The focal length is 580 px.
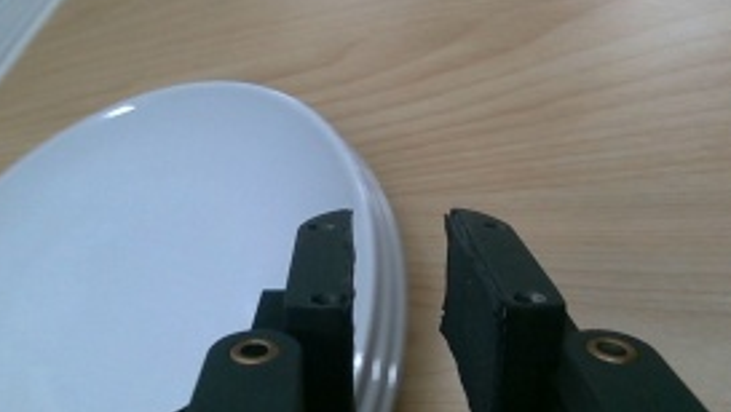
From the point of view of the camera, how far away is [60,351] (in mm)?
195

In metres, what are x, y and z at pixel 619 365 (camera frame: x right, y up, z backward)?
(0.027, -0.017, -0.062)

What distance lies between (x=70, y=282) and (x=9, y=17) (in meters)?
0.356

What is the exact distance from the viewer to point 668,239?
0.145m

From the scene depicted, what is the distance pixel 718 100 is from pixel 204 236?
0.160m

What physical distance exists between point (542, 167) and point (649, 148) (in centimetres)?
2.9

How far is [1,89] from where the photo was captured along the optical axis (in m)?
0.376

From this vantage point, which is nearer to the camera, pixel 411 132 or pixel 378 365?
pixel 378 365

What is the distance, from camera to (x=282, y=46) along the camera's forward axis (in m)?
0.270

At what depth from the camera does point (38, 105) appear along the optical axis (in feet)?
1.105

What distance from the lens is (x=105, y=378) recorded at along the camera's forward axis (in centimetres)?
18.2

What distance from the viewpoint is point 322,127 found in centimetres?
17.3

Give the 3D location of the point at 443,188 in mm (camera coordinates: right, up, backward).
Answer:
(24, 5, -183)

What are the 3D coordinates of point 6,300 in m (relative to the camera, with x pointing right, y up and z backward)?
(-0.132, -0.035, -0.209)

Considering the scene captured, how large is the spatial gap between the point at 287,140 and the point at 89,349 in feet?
0.319

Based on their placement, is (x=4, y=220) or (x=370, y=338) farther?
(x=4, y=220)

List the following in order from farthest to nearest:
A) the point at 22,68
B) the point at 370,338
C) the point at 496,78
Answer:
the point at 22,68, the point at 496,78, the point at 370,338

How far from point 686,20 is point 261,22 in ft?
0.617

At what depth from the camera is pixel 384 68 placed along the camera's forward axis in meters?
0.230

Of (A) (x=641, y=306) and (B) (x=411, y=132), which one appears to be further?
(B) (x=411, y=132)

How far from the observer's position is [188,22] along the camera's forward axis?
0.323 metres

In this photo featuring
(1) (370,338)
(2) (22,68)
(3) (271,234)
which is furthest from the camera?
(2) (22,68)

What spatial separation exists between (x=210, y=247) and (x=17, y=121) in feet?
0.719
